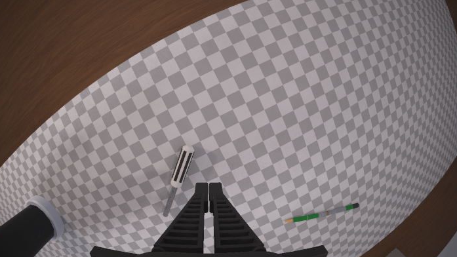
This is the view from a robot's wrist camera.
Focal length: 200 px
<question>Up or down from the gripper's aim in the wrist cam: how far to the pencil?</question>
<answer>Down: 102 millimetres.</answer>
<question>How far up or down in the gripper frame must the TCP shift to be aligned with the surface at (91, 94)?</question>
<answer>Up: 66 millimetres.</answer>
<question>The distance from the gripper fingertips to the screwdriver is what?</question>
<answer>Approx. 96 millimetres.</answer>
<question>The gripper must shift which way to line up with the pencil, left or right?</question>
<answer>Right.</answer>
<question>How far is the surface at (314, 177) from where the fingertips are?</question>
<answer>Approx. 177 millimetres.</answer>
